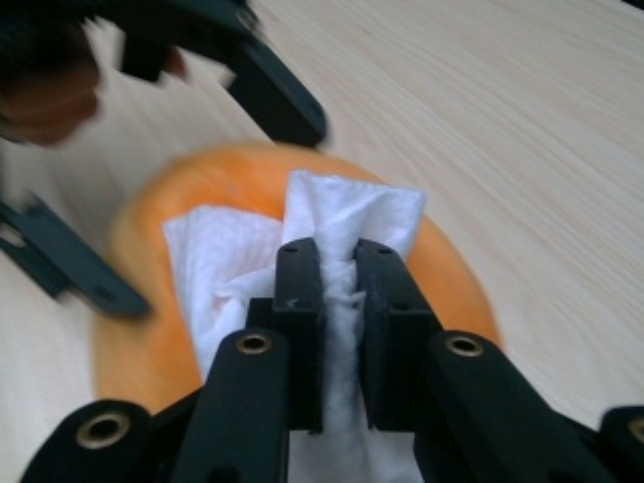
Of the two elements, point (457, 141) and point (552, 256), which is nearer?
point (552, 256)

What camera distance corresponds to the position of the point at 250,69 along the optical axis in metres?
0.15

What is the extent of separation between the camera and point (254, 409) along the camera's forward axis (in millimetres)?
54

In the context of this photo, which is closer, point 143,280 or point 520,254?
point 143,280

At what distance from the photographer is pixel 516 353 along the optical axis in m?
0.21

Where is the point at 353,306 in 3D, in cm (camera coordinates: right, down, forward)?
(0.6, 1.3, 9.1)

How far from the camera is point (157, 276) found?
0.334 feet

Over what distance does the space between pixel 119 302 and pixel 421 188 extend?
0.21 meters

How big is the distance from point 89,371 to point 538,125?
0.31m

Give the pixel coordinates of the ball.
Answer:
[216, 190]

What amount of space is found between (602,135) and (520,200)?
3.85 inches

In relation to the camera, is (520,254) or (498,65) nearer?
(520,254)

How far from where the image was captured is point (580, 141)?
0.30m

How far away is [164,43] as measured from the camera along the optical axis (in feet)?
0.46

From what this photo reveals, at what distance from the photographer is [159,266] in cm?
10.4

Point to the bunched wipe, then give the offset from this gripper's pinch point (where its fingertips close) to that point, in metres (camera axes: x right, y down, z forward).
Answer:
(337, 250), offset (0.003, -0.004, -0.009)

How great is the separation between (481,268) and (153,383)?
0.18 meters

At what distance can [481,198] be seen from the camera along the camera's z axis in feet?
0.87

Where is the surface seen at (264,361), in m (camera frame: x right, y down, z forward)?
(-0.008, 0.017, 0.063)
